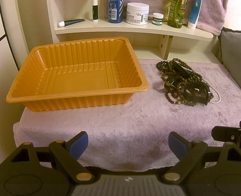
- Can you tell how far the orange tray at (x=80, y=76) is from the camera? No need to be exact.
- roughly 38cm
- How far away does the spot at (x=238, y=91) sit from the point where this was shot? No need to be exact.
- roughly 38cm
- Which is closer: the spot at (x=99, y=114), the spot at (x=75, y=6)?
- the spot at (x=99, y=114)
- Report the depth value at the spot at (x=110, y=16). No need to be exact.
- roughly 38cm
